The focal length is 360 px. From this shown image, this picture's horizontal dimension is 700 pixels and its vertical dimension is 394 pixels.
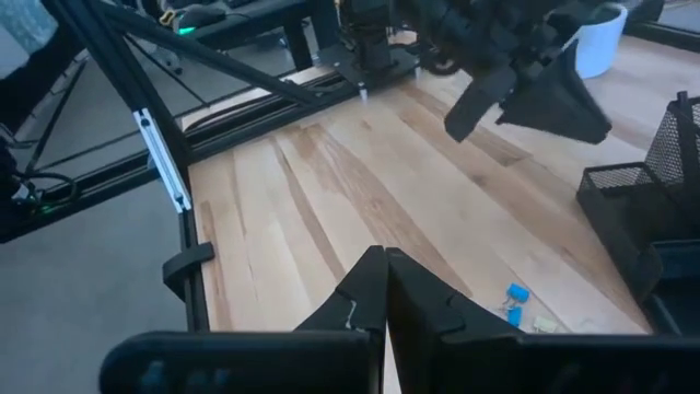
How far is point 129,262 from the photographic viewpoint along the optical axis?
1.668 meters

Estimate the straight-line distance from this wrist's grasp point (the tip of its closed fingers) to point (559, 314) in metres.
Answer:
0.248

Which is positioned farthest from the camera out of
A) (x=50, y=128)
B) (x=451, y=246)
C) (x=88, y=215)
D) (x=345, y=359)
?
(x=50, y=128)

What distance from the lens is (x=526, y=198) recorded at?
377 mm

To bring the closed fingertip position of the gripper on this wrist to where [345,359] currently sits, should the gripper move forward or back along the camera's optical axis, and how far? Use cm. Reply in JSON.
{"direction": "back", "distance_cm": 7.4}

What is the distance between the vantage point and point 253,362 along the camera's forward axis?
35 mm

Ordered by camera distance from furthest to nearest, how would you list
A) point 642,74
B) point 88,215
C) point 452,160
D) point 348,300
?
point 88,215, point 642,74, point 452,160, point 348,300

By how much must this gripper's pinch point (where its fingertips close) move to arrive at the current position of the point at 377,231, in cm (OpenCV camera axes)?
(1.9, 1.7, 27.8)

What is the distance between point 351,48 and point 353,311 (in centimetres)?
68.1

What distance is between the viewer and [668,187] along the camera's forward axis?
0.306 meters

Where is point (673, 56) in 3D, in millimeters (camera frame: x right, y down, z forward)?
(459, -203, 502)

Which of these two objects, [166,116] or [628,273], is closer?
[628,273]

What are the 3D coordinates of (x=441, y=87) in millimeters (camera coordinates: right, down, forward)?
(146, -181, 575)

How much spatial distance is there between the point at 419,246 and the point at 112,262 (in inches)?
71.78

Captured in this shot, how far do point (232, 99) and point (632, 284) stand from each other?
0.655m

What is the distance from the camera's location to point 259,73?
0.529 metres

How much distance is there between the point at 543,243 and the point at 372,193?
0.624 ft

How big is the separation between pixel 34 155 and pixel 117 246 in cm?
153.5

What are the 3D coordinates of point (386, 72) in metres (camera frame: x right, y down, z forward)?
(0.060, -0.213, 0.599)

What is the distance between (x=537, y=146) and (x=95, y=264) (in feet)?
6.500

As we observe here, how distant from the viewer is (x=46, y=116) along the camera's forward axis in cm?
322.0

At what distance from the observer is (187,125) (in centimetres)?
65.2

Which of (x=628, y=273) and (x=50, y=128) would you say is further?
(x=50, y=128)

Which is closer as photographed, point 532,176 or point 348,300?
point 348,300

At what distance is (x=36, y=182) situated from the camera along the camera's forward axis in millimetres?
583

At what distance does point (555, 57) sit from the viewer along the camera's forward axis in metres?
0.271

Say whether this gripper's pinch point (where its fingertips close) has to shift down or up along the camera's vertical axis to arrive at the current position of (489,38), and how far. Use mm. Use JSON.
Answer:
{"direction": "up", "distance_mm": 143}
